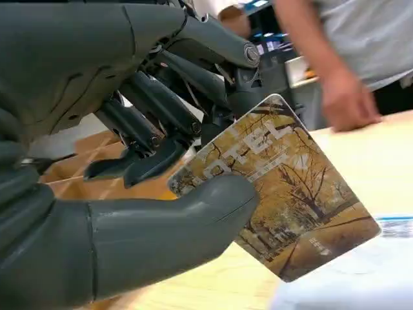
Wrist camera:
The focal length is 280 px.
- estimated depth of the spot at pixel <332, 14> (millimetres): 471
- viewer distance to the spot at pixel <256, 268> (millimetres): 240
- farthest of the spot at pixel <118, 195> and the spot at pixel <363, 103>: spot at pixel <363, 103>
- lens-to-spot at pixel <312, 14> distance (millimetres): 490
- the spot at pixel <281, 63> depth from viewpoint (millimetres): 1465
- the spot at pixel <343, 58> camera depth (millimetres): 486
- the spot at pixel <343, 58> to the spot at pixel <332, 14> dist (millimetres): 76
